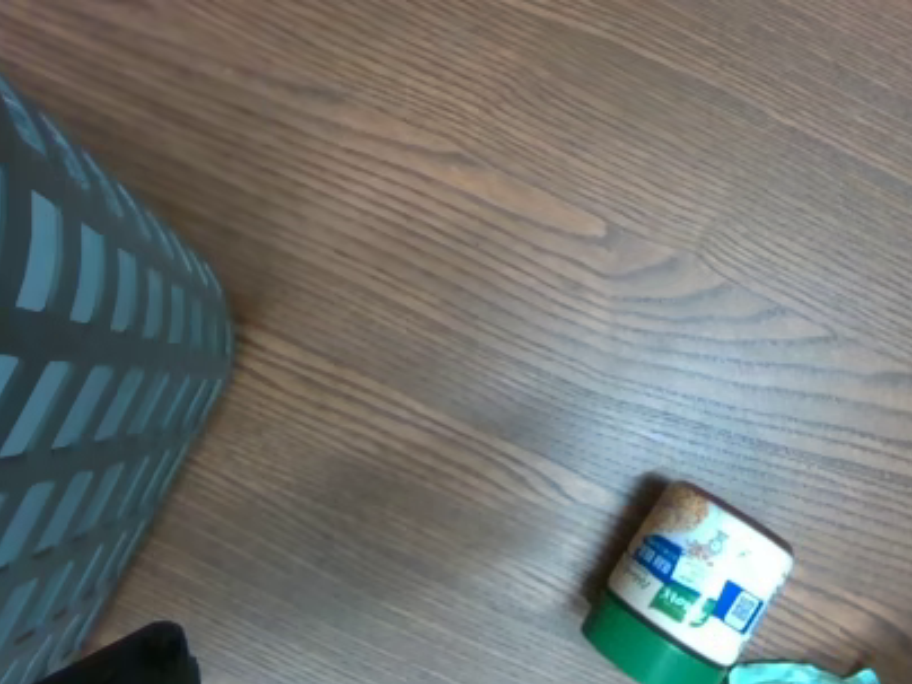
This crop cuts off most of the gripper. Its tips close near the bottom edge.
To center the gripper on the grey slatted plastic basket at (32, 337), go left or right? left
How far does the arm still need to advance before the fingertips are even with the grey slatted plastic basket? 2.9 inches
